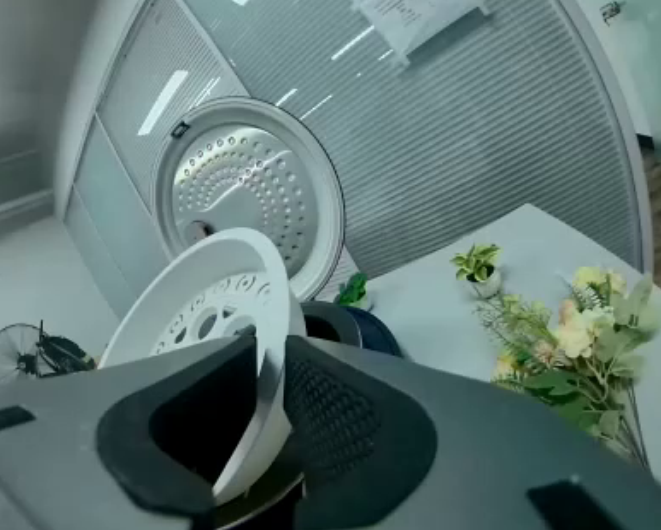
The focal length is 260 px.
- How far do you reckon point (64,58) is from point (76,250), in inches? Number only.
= 94.8
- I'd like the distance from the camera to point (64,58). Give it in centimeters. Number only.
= 91.6
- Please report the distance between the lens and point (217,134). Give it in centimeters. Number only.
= 25.2
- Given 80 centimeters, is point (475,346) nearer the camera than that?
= yes
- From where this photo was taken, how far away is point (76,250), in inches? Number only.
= 92.4
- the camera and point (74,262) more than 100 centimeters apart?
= yes
